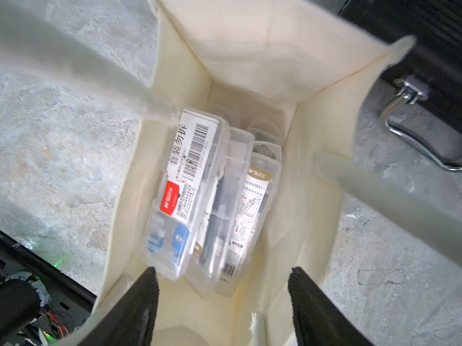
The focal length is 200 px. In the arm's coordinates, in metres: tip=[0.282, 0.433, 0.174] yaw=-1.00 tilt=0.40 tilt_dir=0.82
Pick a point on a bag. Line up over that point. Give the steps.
Bag: at (253, 51)
Where the gripper would land: (229, 221)
Offset right in the image ≈ 0.016 m
Offset up in the image ≈ 0.112 m
Image right, in the arm's axes = (cos(yaw), sin(yaw)) = (cos(-1.00), sin(-1.00)) = (0.540, -0.841)
Image up, in the arm's axes = (-sin(yaw), cos(yaw)) = (0.841, 0.540)
Move = offset right × image right + offset up × image up = 0.016 × (0.540, -0.841) + 0.112 × (0.841, 0.540) = (0.103, 0.047) m
New position = tip + move = (0.282, 0.433) + (0.103, 0.047) = (0.385, 0.480) m
Distance to move = √(0.103² + 0.047²) = 0.113 m
Lined up to begin with (within 0.02 m)? 0.113 ≥ 0.02, so no
